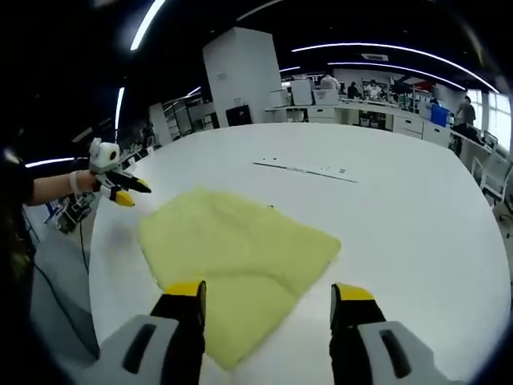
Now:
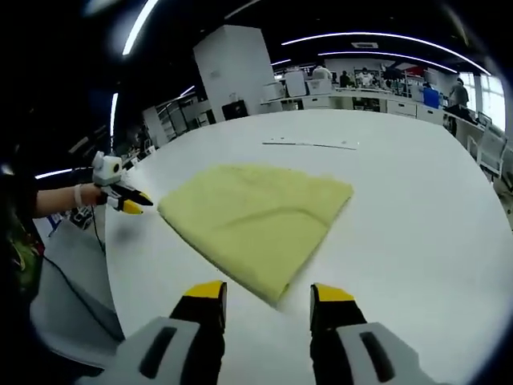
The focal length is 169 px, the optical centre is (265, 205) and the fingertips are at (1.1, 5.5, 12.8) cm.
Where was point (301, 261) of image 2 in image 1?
[260, 336]
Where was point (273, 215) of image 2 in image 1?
[242, 271]
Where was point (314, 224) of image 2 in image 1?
[283, 295]
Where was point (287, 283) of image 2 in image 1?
[243, 356]
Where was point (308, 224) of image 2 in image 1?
[276, 293]
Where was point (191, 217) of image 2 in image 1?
[164, 254]
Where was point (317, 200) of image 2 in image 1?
[293, 260]
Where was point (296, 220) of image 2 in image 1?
[265, 287]
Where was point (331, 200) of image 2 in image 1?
[310, 261]
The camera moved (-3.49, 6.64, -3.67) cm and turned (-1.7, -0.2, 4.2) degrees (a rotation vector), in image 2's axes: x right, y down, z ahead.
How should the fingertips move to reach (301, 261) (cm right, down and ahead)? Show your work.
Match in image 1: (260, 336)
Lens distortion: too large to triangulate
Depth ≈ 17.0 cm
Right of the camera ≈ 3.8 cm
Down from the camera ≈ 6.0 cm
From the fingertips = (right, down, depth) − fingertips = (3.8, 6.0, 17.0) − (1.1, 5.5, 12.8) = (2.7, 0.5, 4.2) cm
Between the fingers? no
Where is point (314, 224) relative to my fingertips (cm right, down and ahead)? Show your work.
Match in image 1: (283, 295)
Lens distortion: too large to triangulate
Depth ≈ 20.3 cm
Right of the camera ≈ 6.0 cm
Down from the camera ≈ 2.4 cm
From the fingertips = (right, down, depth) − fingertips = (6.0, 2.4, 20.3) − (1.1, 5.5, 12.8) = (4.9, -3.1, 7.5) cm
Between the fingers? no
